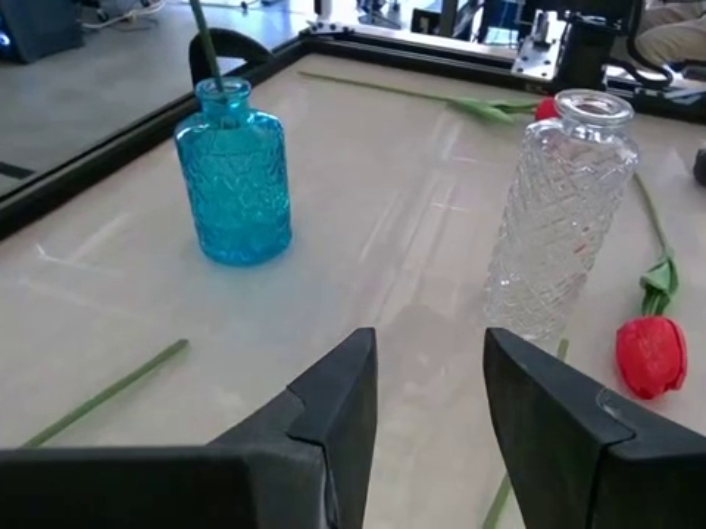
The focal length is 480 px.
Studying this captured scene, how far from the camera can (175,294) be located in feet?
0.99

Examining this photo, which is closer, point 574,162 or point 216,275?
point 574,162

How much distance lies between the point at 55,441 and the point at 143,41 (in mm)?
3537

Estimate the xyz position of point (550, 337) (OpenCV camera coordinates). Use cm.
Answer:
(11.9, 4.4, 27.7)

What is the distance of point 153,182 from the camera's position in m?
0.40

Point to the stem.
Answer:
[206, 46]

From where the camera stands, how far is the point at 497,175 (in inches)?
16.68

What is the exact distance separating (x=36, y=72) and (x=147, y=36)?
796 mm

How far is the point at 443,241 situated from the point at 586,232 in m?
0.14

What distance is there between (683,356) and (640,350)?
0.02 metres

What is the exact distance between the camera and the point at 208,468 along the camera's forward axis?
0.118 ft

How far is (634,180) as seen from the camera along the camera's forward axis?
42.8cm

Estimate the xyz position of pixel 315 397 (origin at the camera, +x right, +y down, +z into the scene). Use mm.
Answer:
(-6, 20, 72)

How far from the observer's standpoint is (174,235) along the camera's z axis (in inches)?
13.55

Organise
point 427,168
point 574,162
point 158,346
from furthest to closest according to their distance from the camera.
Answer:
1. point 427,168
2. point 158,346
3. point 574,162

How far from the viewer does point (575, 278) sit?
0.798 ft

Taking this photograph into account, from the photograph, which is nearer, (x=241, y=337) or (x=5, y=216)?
(x=241, y=337)

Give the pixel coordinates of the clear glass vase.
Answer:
(559, 221)

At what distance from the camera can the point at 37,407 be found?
240 millimetres
